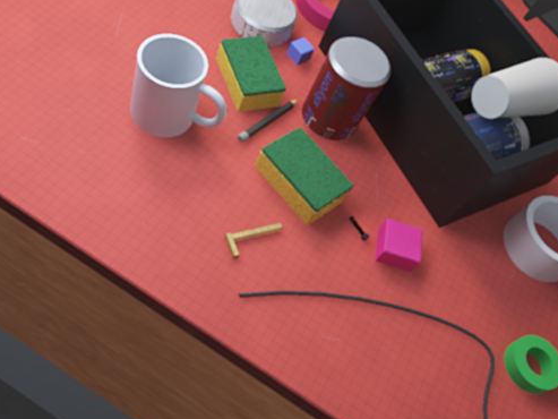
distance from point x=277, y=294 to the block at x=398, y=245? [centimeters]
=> 14.9 cm.
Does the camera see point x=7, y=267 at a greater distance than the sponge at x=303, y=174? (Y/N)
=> Y.
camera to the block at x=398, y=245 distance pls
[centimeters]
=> 70.6 cm.
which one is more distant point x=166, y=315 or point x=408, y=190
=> Point x=408, y=190.
